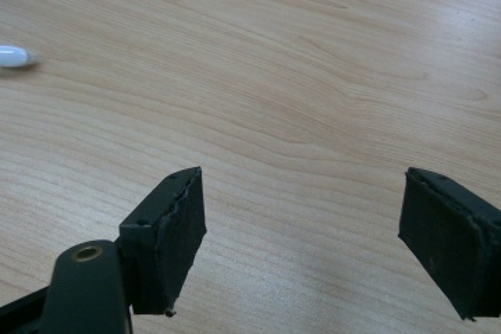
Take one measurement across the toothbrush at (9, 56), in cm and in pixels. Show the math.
Actual span ≈ 1.3 cm
Opposite edges: (9, 45), (9, 67)
Span in the image = 67 - 45 = 22 px
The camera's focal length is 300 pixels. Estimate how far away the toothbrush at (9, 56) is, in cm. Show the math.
Distance = focal length · actual span / span in the image = 300 · 1.3 / 22 = 17.7 cm
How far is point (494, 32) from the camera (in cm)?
25.5
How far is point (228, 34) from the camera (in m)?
0.221
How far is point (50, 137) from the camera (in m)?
0.160
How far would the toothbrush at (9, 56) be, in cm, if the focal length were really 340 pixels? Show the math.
Distance = focal length · actual span / span in the image = 340 · 1.3 / 22 = 20.1 cm
